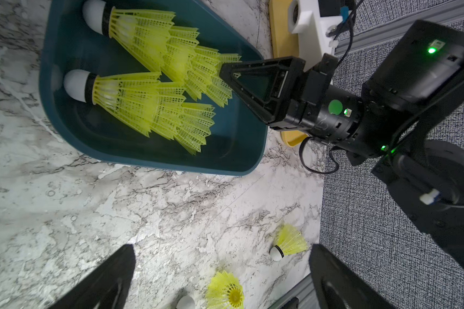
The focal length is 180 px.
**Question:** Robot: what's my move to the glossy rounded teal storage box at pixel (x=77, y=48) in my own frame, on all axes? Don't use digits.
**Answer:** Left thirteen centimetres, up nine centimetres, forward thirteen centimetres.

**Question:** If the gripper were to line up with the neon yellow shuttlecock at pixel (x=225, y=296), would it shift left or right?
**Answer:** Right.

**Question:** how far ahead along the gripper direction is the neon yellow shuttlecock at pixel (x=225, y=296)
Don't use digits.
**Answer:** Eleven centimetres.

